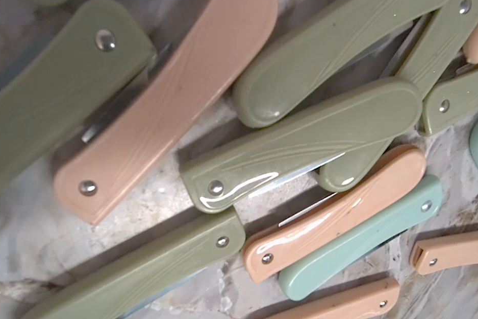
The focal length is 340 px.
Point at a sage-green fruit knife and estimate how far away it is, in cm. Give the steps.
Position in the image: (117, 290)
Opposite edges: (114, 261), (140, 307)
Span in pixels = √((140 − 114)² + (307 − 261)²) = 53 px
Physical span ≈ 2.1 cm
Distance from the camera = focal length × physical span ÷ span in pixels = 340 × 2.1 ÷ 53 = 13.5 cm
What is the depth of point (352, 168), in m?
0.150
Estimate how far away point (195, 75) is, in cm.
11.2
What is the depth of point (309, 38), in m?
0.120
